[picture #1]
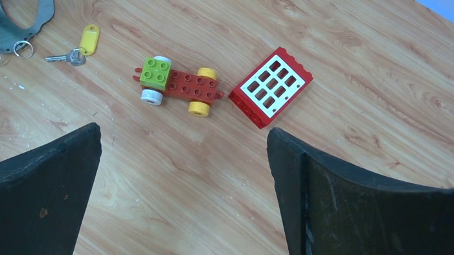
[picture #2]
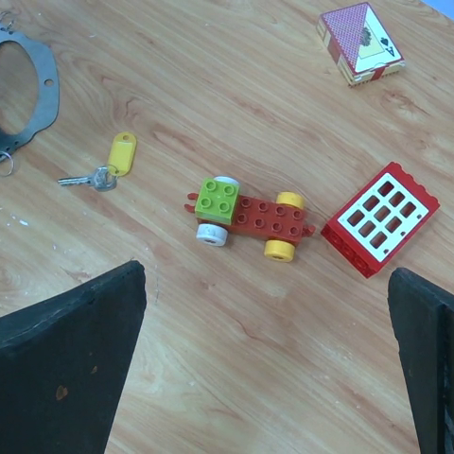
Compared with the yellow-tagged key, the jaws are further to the right in the image.
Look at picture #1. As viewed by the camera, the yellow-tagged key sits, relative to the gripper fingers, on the left.
